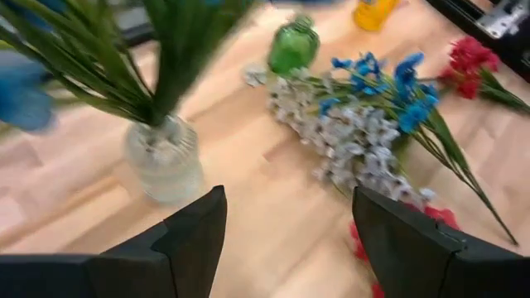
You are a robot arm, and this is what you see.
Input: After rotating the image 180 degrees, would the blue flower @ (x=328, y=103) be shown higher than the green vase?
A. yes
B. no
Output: A. yes
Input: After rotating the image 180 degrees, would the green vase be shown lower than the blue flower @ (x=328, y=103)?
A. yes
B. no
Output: A. yes
